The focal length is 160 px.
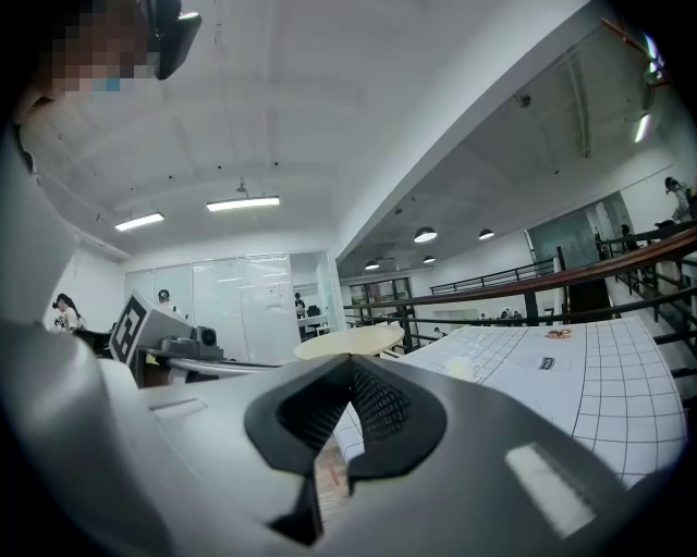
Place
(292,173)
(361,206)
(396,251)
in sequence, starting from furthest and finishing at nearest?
(396,251) > (292,173) > (361,206)

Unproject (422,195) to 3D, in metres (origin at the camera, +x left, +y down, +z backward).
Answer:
(-1.759, -1.993, -3.671)

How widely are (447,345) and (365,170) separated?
2.314 m

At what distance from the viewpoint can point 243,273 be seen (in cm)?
305.9

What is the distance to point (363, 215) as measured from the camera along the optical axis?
2.333 m

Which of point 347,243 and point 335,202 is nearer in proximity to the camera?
point 347,243

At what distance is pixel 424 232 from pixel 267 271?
334.9 cm

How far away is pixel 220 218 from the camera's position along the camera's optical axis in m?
3.001

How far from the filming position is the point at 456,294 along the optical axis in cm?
111.3

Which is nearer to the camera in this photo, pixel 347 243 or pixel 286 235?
pixel 347 243

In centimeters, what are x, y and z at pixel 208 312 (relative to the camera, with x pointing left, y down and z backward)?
(290.4, 76.5, -269.4)

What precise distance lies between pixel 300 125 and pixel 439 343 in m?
3.130

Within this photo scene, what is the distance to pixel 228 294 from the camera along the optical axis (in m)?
2.891

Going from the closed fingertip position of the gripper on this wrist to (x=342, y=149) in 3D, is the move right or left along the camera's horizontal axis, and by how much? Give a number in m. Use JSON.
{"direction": "left", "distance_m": 0.147}

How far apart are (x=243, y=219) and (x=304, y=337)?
4010mm

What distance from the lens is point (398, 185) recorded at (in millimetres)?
1524

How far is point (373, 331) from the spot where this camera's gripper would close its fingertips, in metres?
1.516

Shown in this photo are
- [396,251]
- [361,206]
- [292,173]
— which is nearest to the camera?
[361,206]

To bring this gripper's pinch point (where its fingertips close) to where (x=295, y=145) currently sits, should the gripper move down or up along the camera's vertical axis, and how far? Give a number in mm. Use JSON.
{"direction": "up", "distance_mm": 2219}

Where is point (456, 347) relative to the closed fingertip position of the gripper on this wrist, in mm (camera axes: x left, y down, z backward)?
(-520, 299, -575)

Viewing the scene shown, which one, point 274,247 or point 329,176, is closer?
point 329,176

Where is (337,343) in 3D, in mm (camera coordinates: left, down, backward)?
(120, 578, -1335)

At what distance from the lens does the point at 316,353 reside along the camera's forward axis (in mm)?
1131

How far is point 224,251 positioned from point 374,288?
511.6cm

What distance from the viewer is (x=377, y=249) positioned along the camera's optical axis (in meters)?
6.100

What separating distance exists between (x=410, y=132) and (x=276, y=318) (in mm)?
3606

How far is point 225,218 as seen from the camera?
3044 mm
